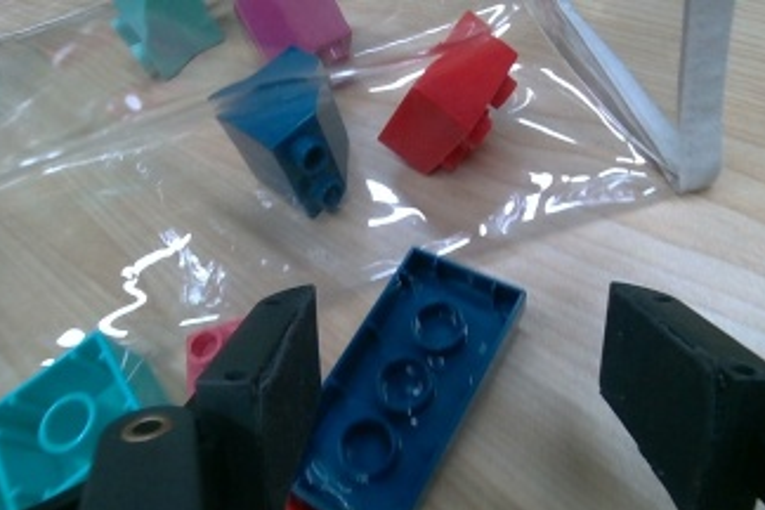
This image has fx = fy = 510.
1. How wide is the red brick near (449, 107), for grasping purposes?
2.2 centimeters.
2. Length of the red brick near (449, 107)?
4.1 centimeters.
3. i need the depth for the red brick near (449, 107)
13.0 centimeters.
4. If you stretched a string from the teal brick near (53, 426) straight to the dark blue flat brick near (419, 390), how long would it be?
8.4 centimeters.
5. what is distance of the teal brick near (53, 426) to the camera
11.6 centimeters.
